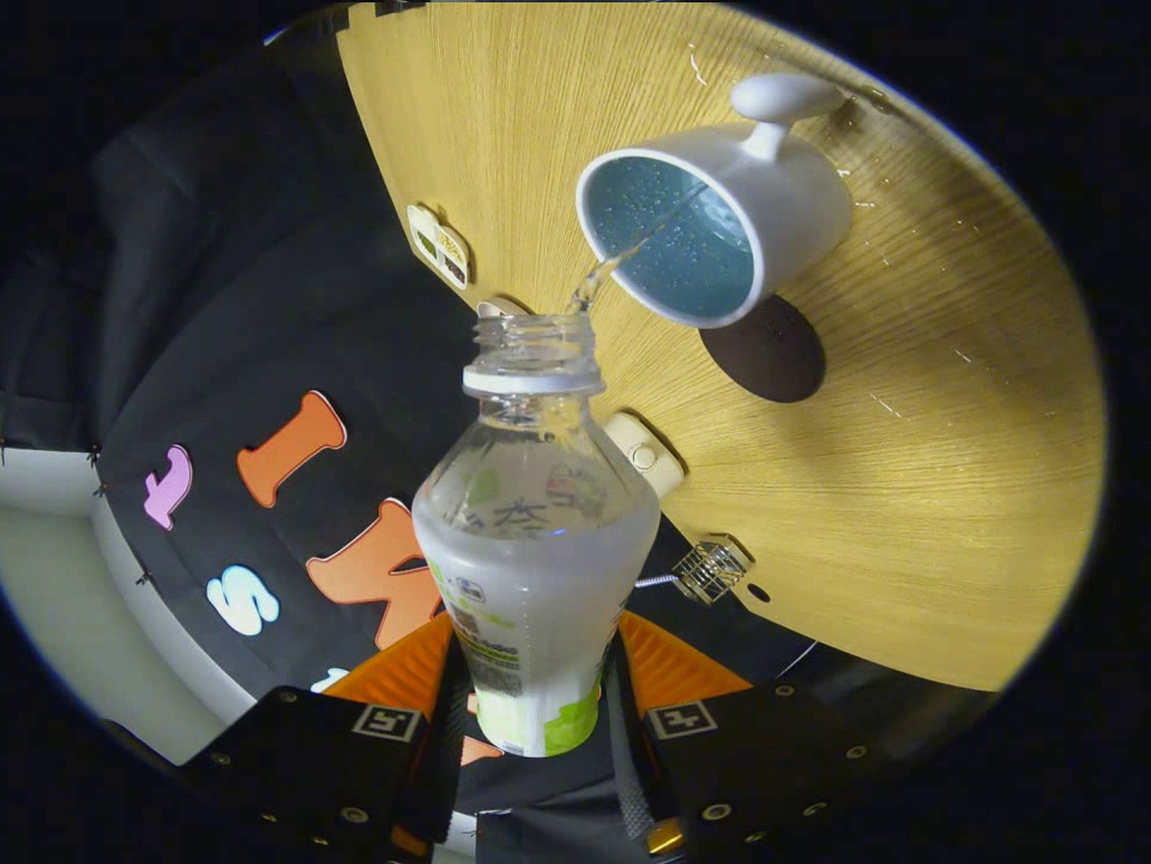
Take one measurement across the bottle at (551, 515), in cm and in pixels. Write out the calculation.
Real span ≈ 5.7 cm
Edges: (419, 544), (655, 494)
Span in pixels = sqrt((655 - 419)^2 + (544 - 494)^2) = 241 px
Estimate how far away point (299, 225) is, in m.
0.695
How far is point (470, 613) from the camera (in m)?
0.087
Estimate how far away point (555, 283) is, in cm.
35.1
